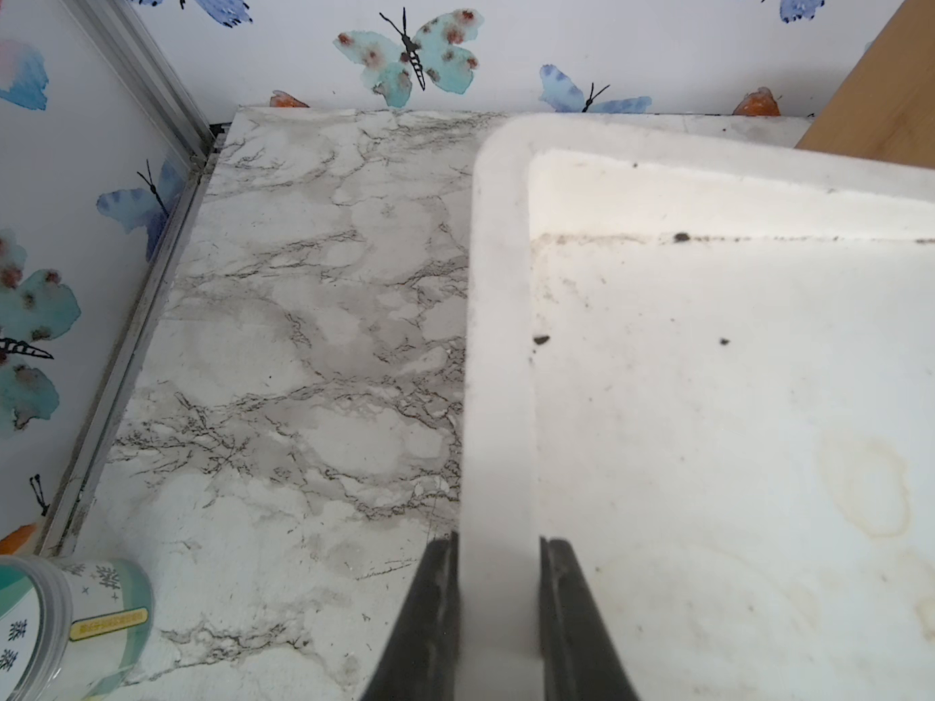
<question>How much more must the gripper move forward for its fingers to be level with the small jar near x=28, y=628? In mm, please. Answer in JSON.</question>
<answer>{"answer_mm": 74}</answer>
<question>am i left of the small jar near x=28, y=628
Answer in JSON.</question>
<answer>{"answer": false}</answer>
